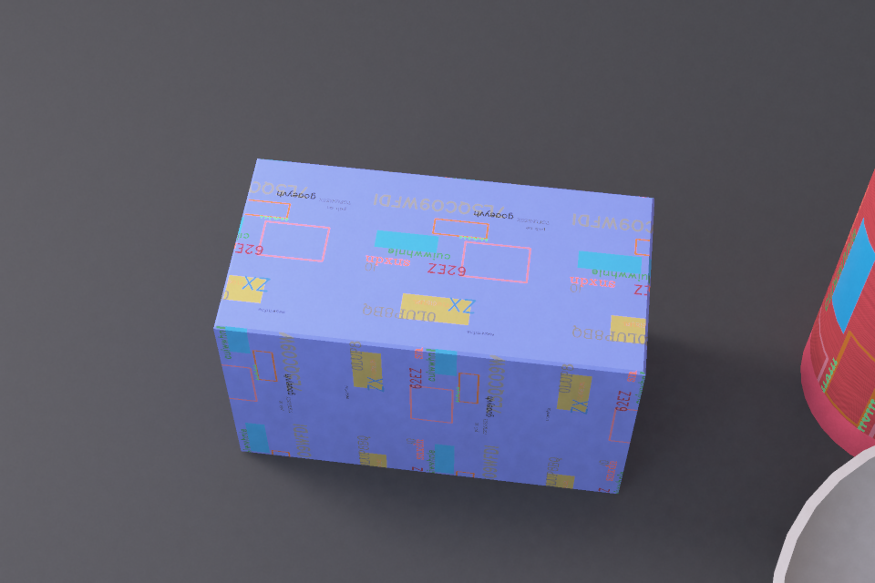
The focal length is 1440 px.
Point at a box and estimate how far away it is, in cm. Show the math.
Pixel: (437, 323)
Edges: (219, 304), (646, 347)
Apparent size = sqrt((646 - 219)^2 + (347 - 304)^2) = 429 px
Physical size: about 12.1 cm
Distance from the camera = focal length * physical size / apparent size = 1440 * 12.1 / 429 = 40.6 cm
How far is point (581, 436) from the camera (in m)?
0.428
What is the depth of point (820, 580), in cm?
41.8
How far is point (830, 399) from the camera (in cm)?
45.7
